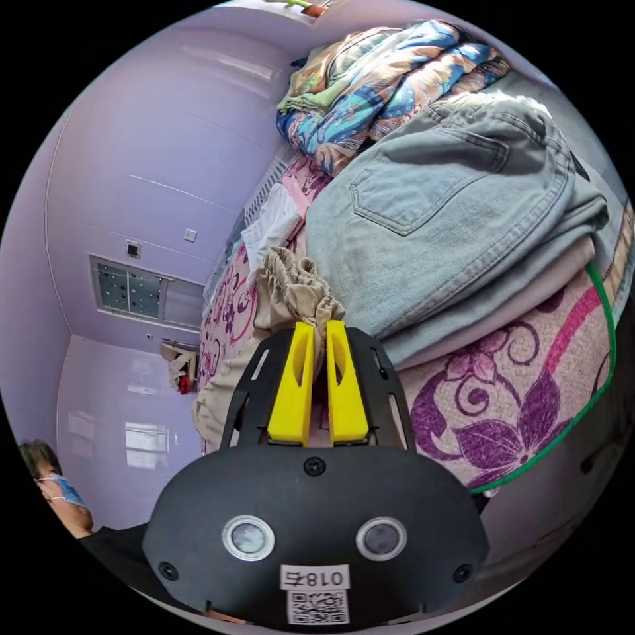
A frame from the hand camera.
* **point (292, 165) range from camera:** 66.0 cm
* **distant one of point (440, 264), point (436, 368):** point (436, 368)
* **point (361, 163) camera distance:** 22.8 cm
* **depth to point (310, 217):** 30.6 cm
